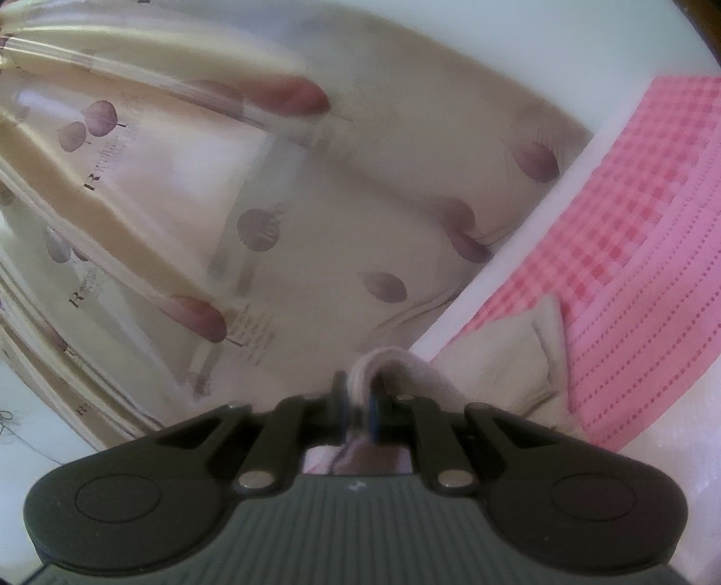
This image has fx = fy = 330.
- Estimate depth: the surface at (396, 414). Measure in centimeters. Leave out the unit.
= 9
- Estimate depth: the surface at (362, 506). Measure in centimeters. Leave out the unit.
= 5
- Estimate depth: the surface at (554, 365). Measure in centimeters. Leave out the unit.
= 23
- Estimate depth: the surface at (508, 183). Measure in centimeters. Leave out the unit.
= 42
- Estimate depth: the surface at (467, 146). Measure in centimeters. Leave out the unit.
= 41
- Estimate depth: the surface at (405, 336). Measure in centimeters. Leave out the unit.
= 60
